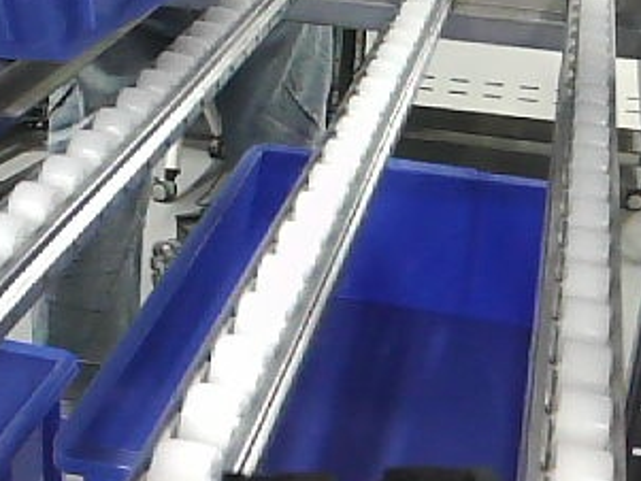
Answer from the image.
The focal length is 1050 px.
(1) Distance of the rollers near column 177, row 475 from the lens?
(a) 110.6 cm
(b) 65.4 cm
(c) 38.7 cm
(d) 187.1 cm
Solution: c
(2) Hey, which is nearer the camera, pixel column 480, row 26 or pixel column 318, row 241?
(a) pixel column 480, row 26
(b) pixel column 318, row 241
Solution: b
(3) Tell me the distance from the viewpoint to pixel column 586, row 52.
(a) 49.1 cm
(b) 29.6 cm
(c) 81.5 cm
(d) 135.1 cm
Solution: c
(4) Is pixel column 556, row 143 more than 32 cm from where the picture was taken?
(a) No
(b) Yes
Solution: b
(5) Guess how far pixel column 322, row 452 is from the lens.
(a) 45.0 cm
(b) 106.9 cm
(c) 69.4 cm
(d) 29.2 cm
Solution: b
